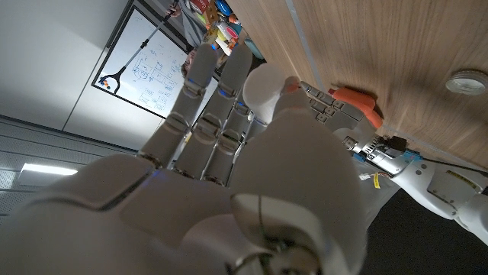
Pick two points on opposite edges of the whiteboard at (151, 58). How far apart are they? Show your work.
Actual size ≈ 76.1 cm
Opposite edges: (128, 101), (165, 35)
Apparent size = sqrt((165 - 128)^2 + (101 - 35)^2) = 76 px
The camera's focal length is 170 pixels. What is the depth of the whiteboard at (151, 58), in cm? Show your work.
Depth = focal length * actual size / apparent size = 170 * 76.1 / 76 = 170.2 cm
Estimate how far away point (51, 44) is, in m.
1.508
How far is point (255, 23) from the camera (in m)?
0.526
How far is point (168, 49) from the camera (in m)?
1.782
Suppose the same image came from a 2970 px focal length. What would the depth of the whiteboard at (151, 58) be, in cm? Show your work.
Depth = focal length * actual size / apparent size = 2970 * 76.1 / 76 = 2973.9 cm
